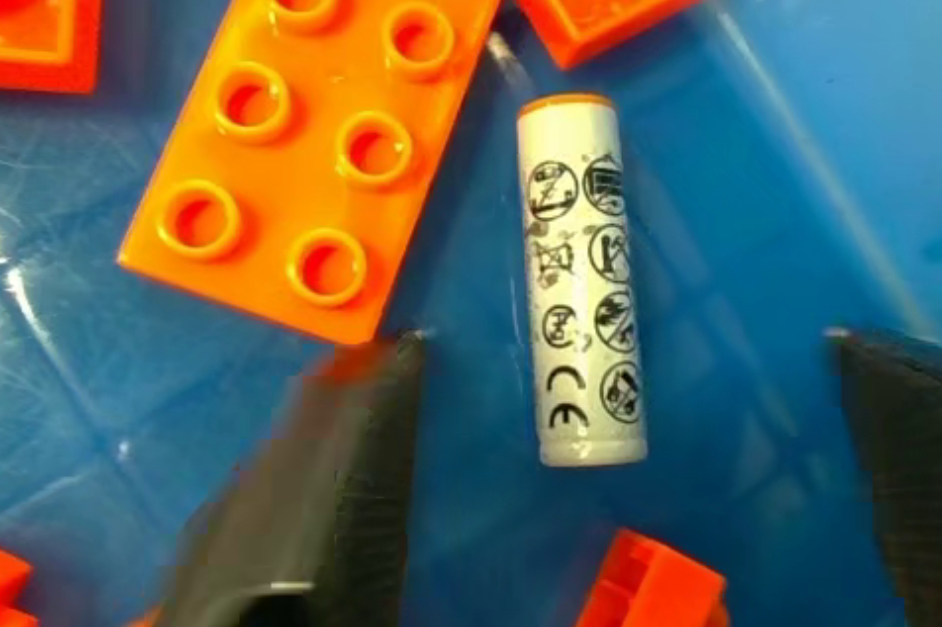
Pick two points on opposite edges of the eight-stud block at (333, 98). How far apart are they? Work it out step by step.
True size ~ 2.9 cm
Edge pixels: (212, 45), (444, 148)
Size in the image = sqrt((444 - 212)**2 + (148 - 45)**2) = 254 px
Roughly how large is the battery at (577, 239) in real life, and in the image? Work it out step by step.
True size ~ 4.9 cm
Edge pixels: (567, 96), (594, 464)
Size in the image = sqrt((594 - 567)**2 + (464 - 96)**2) = 369 px
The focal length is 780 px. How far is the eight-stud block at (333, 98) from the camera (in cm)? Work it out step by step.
Depth = focal length * true size / size in the image = 780 * 2.9 / 254 = 8.9 cm
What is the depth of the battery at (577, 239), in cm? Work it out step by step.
Depth = focal length * true size / size in the image = 780 * 4.9 / 369 = 10.4 cm
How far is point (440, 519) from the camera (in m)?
0.105
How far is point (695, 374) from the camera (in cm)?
11.5
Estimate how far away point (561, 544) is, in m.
0.108
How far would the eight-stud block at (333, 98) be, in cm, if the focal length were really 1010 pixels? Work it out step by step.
Depth = focal length * true size / size in the image = 1010 * 2.9 / 254 = 11.5 cm
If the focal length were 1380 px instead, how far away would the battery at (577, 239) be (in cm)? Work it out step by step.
Depth = focal length * true size / size in the image = 1380 * 4.9 / 369 = 18.3 cm
